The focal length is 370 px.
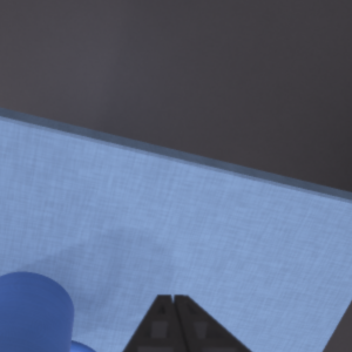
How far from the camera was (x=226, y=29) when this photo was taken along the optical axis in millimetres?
920

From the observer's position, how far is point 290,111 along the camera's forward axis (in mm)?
1021

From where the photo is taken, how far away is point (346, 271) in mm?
309

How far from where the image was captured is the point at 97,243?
263mm

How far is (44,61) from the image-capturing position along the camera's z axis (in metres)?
0.864

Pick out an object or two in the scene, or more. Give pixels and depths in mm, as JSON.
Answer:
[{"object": "mug", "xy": [19, 338], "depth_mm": 202}]

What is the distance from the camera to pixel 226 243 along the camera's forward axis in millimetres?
281

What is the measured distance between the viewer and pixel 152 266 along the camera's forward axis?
27.7 cm

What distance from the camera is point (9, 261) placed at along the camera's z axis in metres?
0.255
